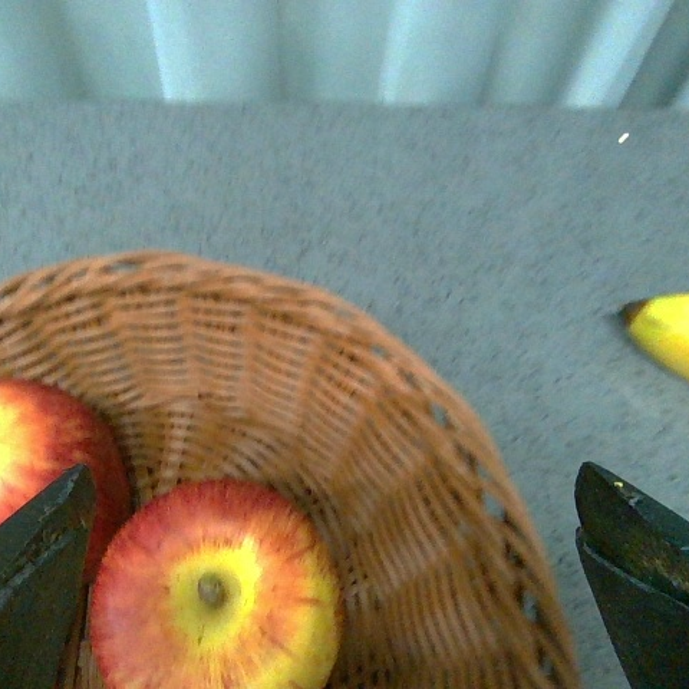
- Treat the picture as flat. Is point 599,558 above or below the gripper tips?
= below
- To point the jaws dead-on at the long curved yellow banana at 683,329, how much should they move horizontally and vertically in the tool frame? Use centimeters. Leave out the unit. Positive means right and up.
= 16.4, -4.2
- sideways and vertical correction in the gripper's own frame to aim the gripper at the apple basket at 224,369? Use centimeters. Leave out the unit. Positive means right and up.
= -2.8, -4.7
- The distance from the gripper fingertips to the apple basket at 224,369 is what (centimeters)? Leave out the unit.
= 12.5
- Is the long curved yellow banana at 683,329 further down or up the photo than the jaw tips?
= up
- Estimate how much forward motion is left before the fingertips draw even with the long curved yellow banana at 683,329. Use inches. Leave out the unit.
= 5.3
